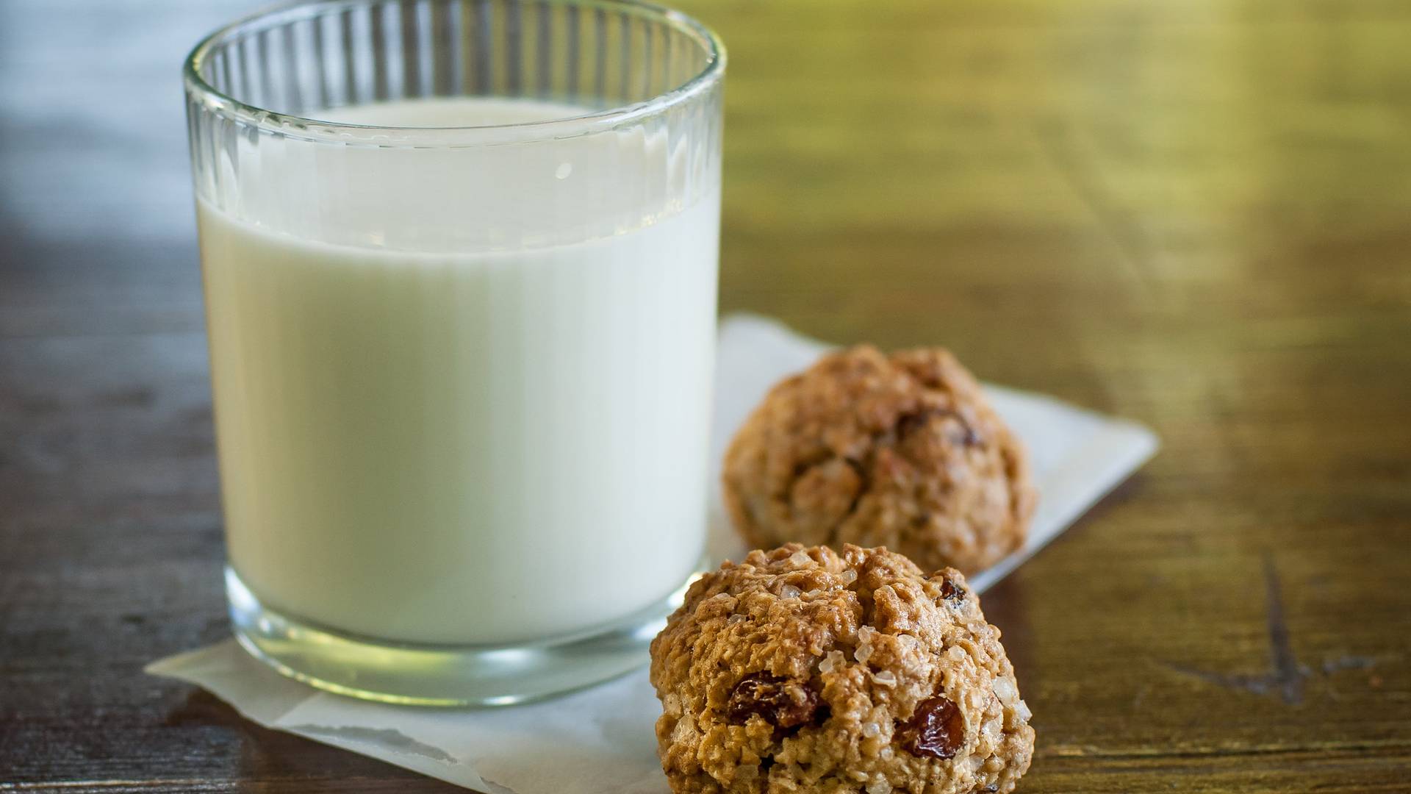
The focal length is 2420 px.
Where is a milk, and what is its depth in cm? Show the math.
Pixel: (460, 387)
Edges: (202, 201), (697, 557)
Size in pixels = √((697 − 202)² + (557 − 201)²) = 610 px
Real size ≈ 8.9 cm
Depth = focal length × real size / size in pixels = 2420 × 8.9 / 610 = 35.3 cm
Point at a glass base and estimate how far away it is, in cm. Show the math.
Pixel: (442, 660)
Edges: (239, 639), (645, 660)
Size in pixels = √((645 − 239)² + (660 − 639)²) = 407 px
Real size ≈ 6.2 cm
Depth = focal length × real size / size in pixels = 2420 × 6.2 / 407 = 36.9 cm
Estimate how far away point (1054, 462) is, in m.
0.45
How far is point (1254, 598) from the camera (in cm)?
40.4
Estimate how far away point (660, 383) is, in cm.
36.2
